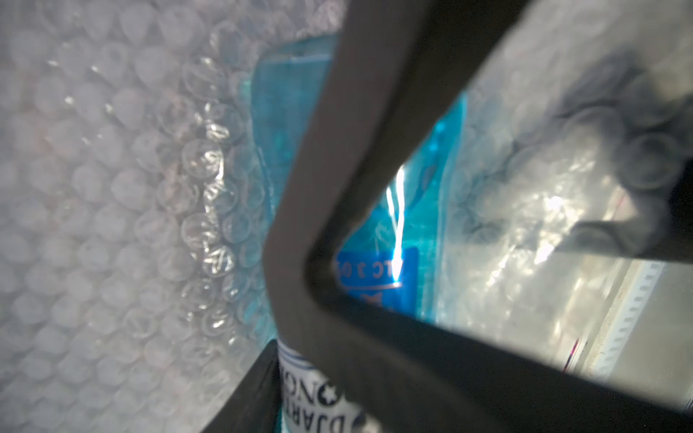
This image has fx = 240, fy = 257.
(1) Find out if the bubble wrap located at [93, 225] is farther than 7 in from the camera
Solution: no
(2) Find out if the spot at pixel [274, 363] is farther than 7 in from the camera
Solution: no
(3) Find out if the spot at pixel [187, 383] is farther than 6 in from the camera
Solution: no
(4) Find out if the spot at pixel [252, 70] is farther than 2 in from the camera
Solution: yes
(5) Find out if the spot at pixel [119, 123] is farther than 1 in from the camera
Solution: yes
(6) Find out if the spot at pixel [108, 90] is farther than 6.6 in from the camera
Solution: no
